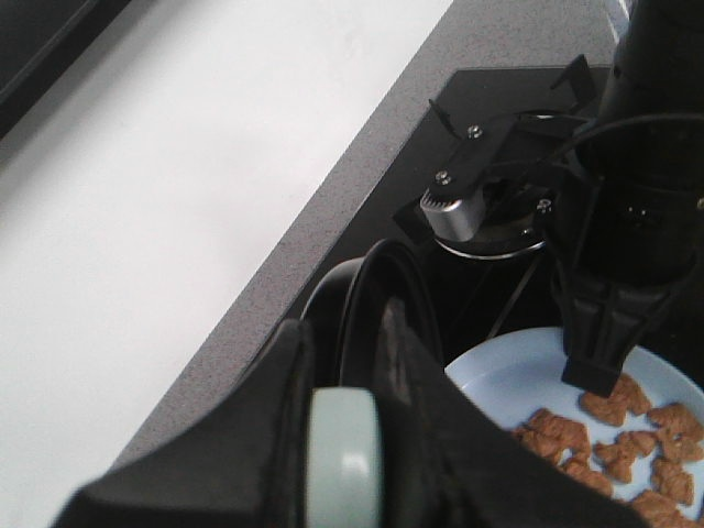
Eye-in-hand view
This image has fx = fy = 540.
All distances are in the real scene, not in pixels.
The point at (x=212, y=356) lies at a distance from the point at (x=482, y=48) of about twenty inches.
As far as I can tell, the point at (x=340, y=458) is three inches from the camera.
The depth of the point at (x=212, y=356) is twenty-five inches.
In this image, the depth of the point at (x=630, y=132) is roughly eight inches.
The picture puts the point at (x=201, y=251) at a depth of twenty-five inches.
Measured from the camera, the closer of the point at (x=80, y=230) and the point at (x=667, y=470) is the point at (x=667, y=470).
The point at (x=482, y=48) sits twenty-seven inches from the camera.
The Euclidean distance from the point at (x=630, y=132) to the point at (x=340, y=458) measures seven inches.
